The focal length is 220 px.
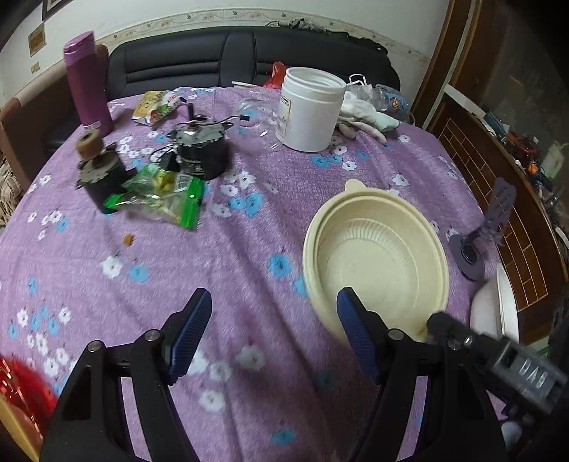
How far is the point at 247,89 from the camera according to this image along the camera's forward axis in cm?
38.0

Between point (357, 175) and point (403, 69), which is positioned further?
point (403, 69)

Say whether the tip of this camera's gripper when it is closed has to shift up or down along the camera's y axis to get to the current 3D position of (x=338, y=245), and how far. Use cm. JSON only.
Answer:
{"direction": "up", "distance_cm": 2.3}

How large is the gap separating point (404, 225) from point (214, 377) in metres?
0.221

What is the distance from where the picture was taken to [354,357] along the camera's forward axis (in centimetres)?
15.8

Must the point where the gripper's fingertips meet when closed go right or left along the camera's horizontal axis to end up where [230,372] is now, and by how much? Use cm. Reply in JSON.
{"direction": "left", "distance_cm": 3.4}

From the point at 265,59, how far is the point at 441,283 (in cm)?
124.3

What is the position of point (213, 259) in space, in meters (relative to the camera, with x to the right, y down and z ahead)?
(-0.054, 0.024, 0.190)

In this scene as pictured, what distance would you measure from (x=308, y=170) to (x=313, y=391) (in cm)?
24.7

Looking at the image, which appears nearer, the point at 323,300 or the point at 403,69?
the point at 323,300

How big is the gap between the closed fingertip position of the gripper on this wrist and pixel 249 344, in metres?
0.061

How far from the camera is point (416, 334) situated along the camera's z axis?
139mm

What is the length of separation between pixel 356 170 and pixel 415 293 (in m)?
0.179

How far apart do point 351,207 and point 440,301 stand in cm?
12.1

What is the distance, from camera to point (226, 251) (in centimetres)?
19.4

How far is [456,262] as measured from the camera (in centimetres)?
21.5

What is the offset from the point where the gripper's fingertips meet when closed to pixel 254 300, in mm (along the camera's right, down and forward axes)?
(-16, 20, 41)

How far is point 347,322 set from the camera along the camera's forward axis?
0.321 ft

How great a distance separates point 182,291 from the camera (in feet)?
0.569

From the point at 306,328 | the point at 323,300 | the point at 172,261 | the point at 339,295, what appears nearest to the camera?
the point at 339,295

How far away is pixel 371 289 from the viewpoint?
0.191 metres

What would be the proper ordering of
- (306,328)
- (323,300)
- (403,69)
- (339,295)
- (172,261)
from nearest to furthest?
1. (339,295)
2. (323,300)
3. (306,328)
4. (172,261)
5. (403,69)

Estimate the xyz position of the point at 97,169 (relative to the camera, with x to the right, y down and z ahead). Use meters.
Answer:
(-0.192, -0.069, 0.174)

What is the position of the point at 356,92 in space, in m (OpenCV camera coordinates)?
(0.344, -0.582, 0.727)

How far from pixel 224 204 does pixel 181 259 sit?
72 mm

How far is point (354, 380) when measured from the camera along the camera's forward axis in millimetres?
147
